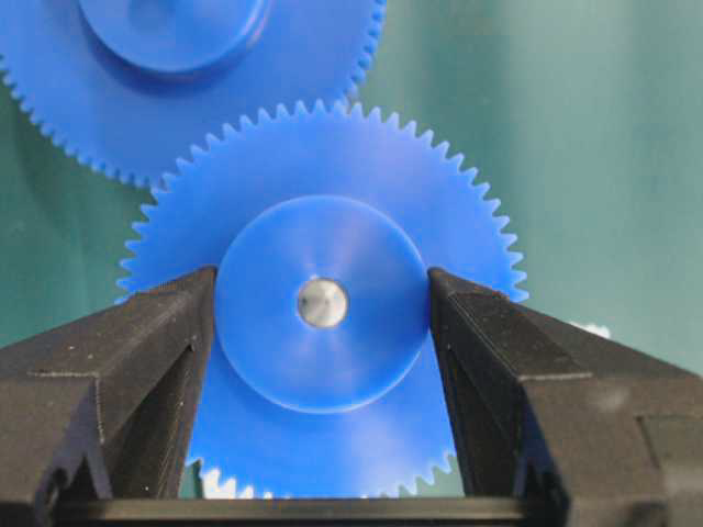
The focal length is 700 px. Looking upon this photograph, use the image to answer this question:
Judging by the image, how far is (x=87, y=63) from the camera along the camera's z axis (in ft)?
0.640

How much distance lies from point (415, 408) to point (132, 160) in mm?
103

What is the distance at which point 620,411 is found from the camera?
89mm

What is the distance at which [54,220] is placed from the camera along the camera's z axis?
247 millimetres

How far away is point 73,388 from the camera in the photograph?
97 millimetres

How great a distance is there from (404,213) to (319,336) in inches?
1.43

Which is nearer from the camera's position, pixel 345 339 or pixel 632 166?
pixel 345 339

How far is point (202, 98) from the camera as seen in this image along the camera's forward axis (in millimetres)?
193

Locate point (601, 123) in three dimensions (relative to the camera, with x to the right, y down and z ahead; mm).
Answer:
(85, -44, 227)

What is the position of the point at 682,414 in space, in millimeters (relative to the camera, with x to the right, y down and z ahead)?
(44, 20, 88)

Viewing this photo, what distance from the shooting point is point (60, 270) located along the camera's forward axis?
9.77 inches

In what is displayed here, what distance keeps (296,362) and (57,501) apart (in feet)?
0.263

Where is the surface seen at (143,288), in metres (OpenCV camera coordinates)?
(-0.048, 0.007, 0.172)

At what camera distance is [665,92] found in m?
0.223

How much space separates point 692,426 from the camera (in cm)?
8.8

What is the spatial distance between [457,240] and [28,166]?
160 mm

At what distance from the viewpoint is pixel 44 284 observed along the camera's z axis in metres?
0.249

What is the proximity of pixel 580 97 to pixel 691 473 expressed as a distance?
0.170 m

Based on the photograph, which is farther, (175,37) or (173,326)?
(175,37)

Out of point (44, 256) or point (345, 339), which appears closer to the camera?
point (345, 339)

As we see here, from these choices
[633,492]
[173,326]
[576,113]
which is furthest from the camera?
[576,113]

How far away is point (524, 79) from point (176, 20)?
11.3cm

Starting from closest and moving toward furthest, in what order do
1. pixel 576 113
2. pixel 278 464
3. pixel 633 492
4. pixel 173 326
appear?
1. pixel 633 492
2. pixel 173 326
3. pixel 278 464
4. pixel 576 113
